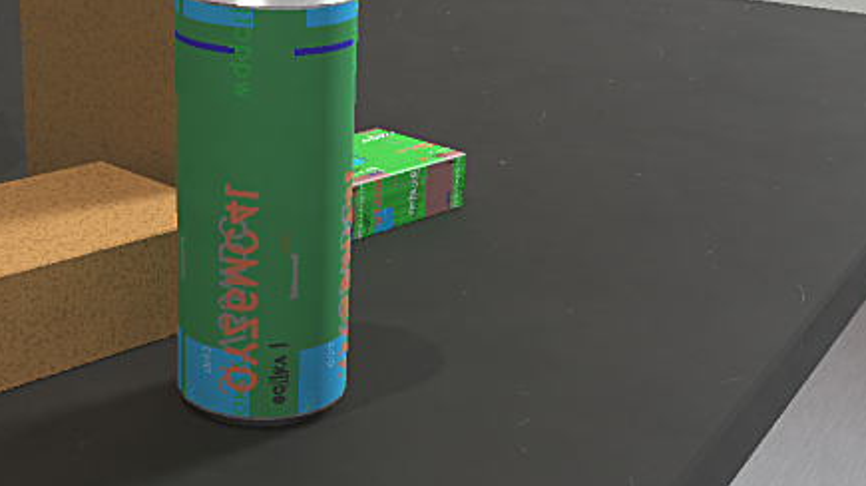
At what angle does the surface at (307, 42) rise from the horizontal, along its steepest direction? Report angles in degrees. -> 90
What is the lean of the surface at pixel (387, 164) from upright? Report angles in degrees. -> 88
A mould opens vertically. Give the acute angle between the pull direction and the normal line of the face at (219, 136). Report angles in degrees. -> 90
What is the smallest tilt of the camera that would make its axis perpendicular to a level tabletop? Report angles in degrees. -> 71
